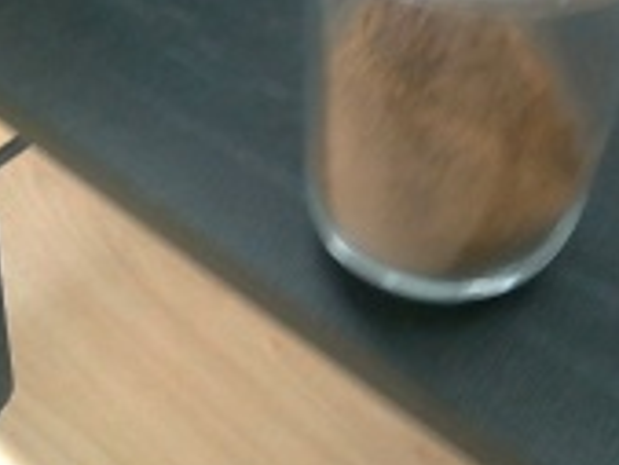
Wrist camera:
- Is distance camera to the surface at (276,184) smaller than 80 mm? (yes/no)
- no
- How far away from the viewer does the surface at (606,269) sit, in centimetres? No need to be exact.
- 17 cm
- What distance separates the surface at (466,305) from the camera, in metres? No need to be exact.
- 0.16 m
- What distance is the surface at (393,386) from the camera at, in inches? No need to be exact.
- 6 in
